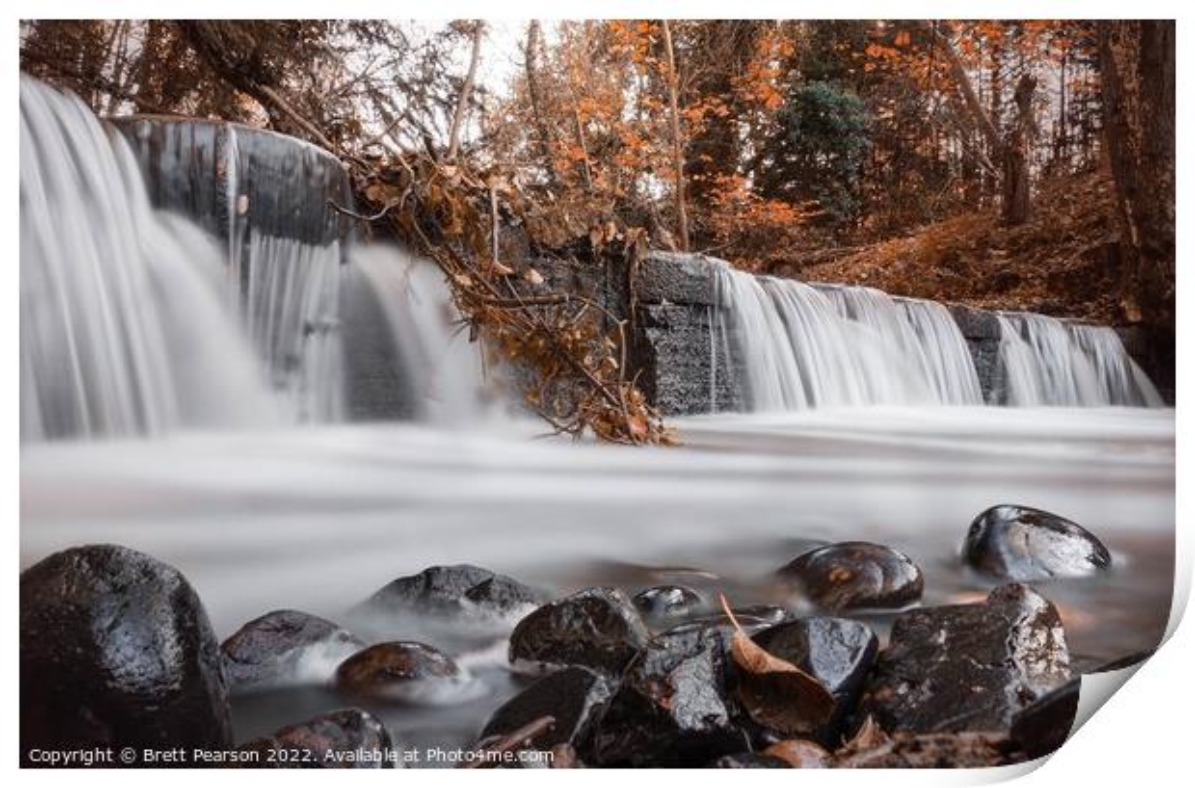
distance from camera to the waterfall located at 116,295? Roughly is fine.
4.2 m

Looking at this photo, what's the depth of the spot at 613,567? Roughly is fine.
4.5 m

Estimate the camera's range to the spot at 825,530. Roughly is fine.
4.5 m

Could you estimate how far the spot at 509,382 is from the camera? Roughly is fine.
4.7 m

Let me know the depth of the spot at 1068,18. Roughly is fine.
4.6 m

